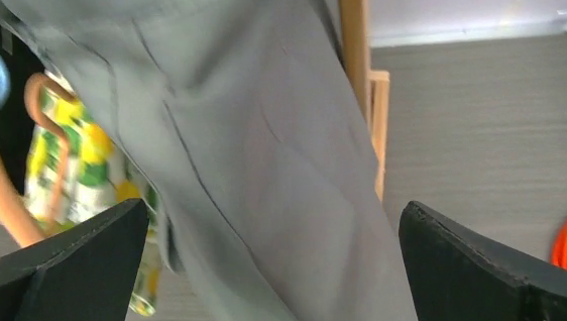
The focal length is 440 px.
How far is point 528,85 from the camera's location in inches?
22.53

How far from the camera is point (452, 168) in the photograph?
0.54 meters

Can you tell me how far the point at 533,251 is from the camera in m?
0.48

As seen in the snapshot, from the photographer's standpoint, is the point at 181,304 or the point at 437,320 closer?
the point at 437,320

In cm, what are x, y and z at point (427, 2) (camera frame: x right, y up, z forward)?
(19.8, 21.8, 60.0)

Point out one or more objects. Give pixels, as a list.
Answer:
- grey skirt (239, 142)

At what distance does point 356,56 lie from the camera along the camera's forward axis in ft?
1.02

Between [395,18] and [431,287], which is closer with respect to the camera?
[431,287]

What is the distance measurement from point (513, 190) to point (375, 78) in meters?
0.21

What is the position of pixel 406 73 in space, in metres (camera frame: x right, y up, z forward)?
(0.173, 0.123, 0.615)

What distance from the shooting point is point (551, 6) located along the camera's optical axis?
23.35 inches

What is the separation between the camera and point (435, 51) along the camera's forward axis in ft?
2.04

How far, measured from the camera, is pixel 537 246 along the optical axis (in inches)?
18.94

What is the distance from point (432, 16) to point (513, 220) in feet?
1.00

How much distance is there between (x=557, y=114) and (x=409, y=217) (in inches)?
20.25

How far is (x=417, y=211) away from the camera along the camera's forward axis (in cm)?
13.3

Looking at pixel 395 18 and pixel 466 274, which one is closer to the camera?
pixel 466 274

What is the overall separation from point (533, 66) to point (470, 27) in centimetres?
10.2
